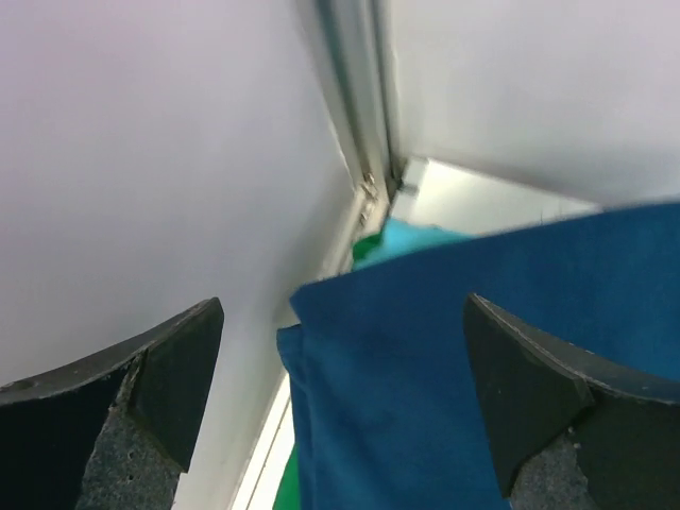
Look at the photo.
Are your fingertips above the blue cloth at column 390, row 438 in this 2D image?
yes
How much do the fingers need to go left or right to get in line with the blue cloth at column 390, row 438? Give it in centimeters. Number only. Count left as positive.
-2.4
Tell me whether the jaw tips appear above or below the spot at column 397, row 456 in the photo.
above
